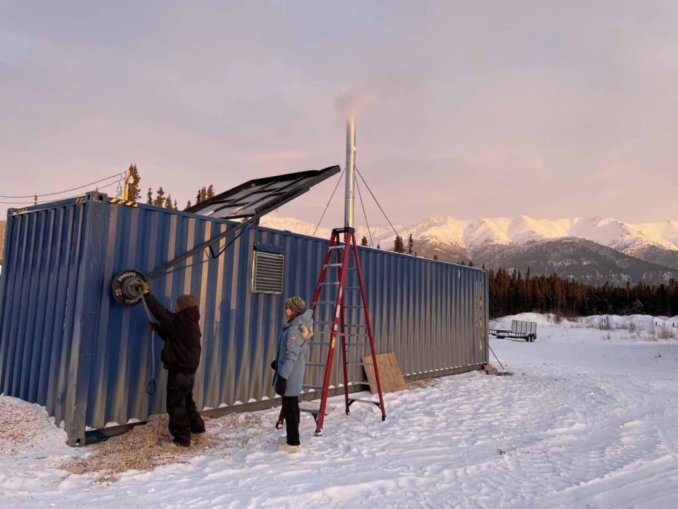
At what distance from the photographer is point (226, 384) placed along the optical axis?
6645mm

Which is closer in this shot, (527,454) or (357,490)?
(357,490)

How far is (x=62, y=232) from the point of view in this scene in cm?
575

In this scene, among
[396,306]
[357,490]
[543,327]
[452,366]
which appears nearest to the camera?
[357,490]

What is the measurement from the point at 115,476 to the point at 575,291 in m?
75.2

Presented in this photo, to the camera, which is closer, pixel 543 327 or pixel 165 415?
pixel 165 415

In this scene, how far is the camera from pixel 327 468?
15.6ft

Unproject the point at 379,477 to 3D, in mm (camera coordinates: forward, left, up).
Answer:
(4539, -387, -2150)

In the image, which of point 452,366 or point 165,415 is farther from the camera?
point 452,366

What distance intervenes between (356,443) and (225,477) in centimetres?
181

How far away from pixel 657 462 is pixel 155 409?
19.1ft

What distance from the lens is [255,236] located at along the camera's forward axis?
713cm

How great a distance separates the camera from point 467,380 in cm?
1071

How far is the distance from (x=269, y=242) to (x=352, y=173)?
1701mm

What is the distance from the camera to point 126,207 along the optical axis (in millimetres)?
5602

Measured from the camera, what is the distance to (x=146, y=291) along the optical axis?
5227mm

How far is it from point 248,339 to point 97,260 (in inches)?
97.1

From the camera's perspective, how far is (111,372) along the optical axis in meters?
5.41

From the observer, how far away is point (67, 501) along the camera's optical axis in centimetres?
374

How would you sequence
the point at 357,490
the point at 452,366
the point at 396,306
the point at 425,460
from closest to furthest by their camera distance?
the point at 357,490
the point at 425,460
the point at 396,306
the point at 452,366

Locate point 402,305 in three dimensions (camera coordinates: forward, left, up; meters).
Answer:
(9.90, -1.34, -1.07)

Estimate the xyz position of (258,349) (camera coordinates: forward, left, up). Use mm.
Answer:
(7109, 1216, -1436)

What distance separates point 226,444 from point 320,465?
1258 mm
